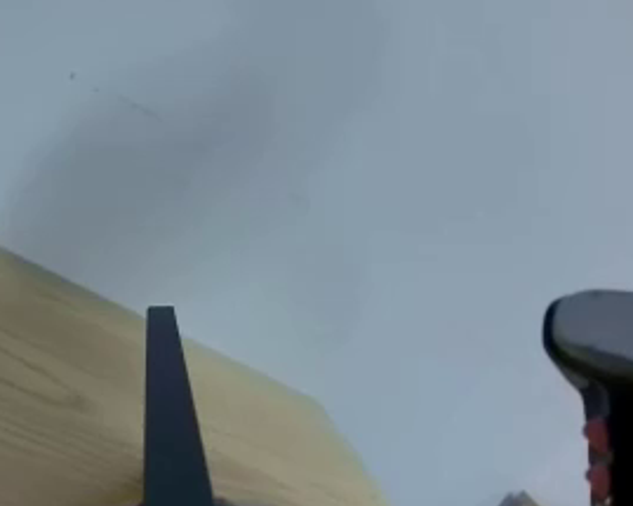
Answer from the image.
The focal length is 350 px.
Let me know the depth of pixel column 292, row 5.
Roughly 46.4 centimetres from the viewpoint.
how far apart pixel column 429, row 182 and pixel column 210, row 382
Roughly 44.0 centimetres.
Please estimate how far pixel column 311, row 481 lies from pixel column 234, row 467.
It comes to 9.6 centimetres.
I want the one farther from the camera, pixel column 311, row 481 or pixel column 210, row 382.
That's pixel column 210, row 382.
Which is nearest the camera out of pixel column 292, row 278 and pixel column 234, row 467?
Pixel column 234, row 467, by the look of it.
